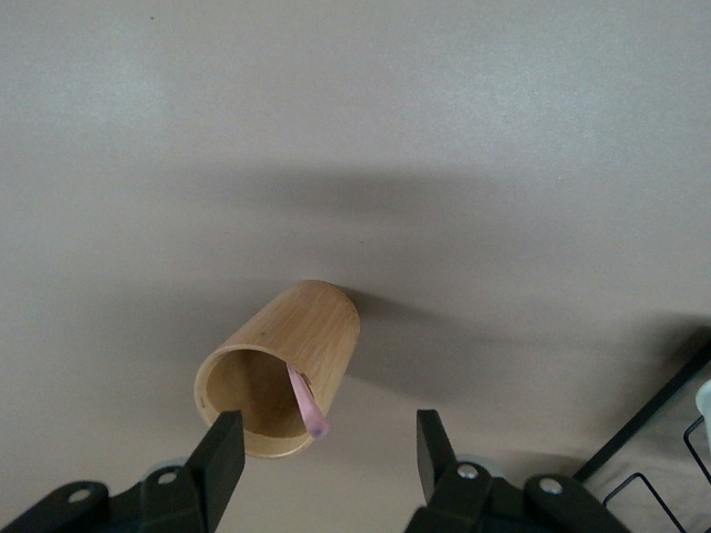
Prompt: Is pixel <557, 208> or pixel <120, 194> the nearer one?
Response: pixel <557, 208>

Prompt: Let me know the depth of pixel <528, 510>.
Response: approx. 10.1 cm

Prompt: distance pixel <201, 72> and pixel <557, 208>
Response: approx. 29.0 cm

